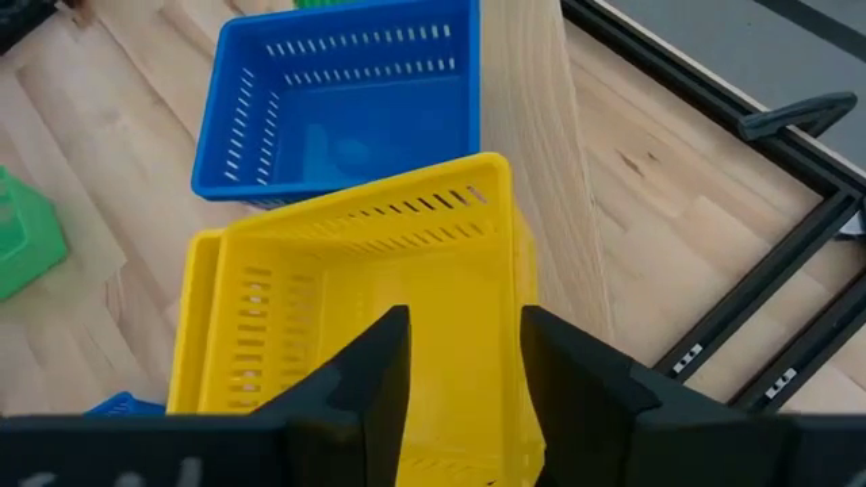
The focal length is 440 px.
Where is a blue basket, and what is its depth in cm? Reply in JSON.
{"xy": [344, 102], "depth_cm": 29.4}
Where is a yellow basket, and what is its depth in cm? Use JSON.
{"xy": [305, 305], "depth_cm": 22.8}
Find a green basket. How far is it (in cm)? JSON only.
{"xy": [31, 236], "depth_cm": 46.7}
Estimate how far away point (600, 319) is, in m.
0.238
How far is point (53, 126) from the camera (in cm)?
55.1
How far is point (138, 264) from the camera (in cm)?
47.4
